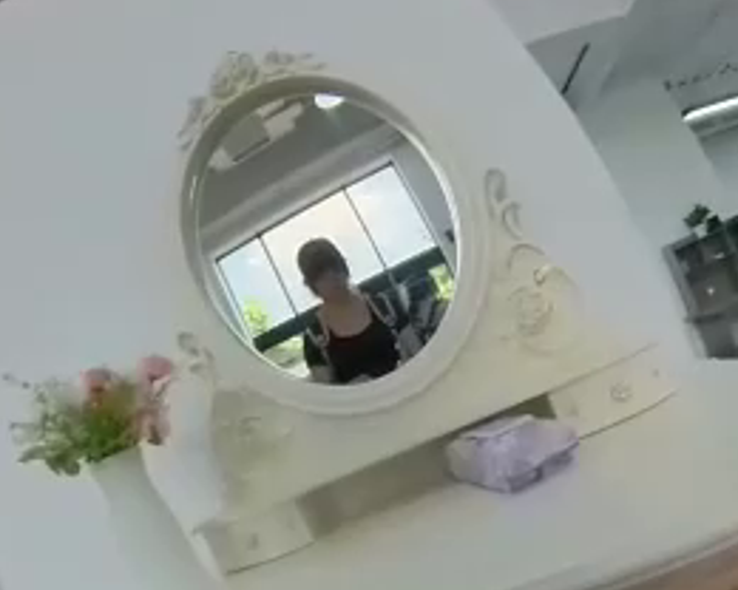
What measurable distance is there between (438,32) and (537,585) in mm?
869

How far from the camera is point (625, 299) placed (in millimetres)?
661

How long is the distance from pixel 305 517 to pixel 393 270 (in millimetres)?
418

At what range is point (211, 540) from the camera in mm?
534

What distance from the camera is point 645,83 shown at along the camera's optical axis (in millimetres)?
3621

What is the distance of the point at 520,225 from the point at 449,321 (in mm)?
189

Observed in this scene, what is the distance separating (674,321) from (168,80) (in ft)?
3.322

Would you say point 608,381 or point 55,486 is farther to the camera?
point 55,486

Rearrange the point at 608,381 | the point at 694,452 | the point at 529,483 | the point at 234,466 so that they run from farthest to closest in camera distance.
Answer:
1. the point at 234,466
2. the point at 608,381
3. the point at 529,483
4. the point at 694,452

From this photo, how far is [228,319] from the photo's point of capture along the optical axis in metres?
0.730

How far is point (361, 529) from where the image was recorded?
52.5 centimetres

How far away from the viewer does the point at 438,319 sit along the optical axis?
694 mm

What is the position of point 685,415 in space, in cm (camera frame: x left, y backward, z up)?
(-36.9, -43.4, -11.5)

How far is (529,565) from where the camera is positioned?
273 millimetres

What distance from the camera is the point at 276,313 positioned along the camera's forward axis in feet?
2.398

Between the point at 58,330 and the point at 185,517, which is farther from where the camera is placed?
the point at 58,330

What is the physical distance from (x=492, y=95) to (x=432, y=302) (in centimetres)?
37.9

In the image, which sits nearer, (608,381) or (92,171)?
(608,381)

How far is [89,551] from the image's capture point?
68.4 cm

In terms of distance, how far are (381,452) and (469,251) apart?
0.338m

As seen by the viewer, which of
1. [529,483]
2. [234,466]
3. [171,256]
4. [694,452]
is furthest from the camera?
[171,256]

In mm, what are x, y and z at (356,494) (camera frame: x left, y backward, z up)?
(15, -606, -303)

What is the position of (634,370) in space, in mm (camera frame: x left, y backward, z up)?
(-344, -516, -79)
